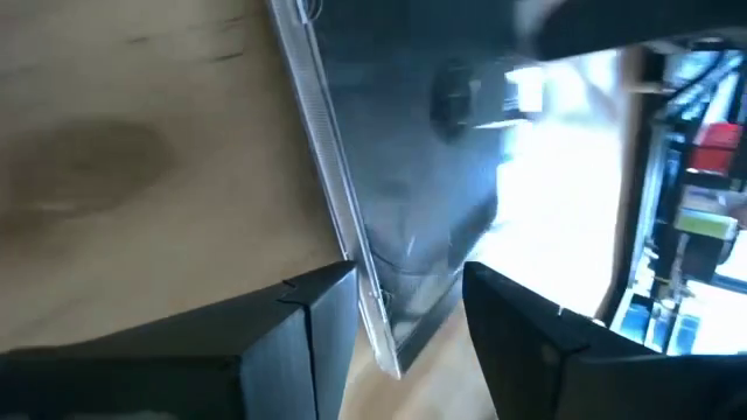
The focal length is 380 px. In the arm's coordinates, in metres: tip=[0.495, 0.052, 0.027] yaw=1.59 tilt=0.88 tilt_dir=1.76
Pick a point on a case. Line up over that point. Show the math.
Case: pixel (379, 327)
Going straight down, the gripper lands at: (359, 259)
Gap right in the picture ≈ 0.006 m
Gap up in the picture ≈ -0.025 m
Picture right, in the arm's axes = (cos(yaw), sin(yaw)) = (cos(1.59), sin(1.59)) = (-0.019, 1.000)
Picture up, in the arm's axes = (-sin(yaw), cos(yaw)) = (-1.000, -0.019)
Move = gap right · picture right + gap up · picture up = 0.006 · (-0.019, 1.000) + (-0.025) · (-1.000, -0.019) = (0.025, 0.006) m
Target = tip + move = (0.495, 0.052) + (0.025, 0.006) = (0.520, 0.058) m
Length of the move = √(0.025² + 0.006²) = 0.026 m
Lined up before the move (within 0.02 m)? 0.026 ≥ 0.02, so no
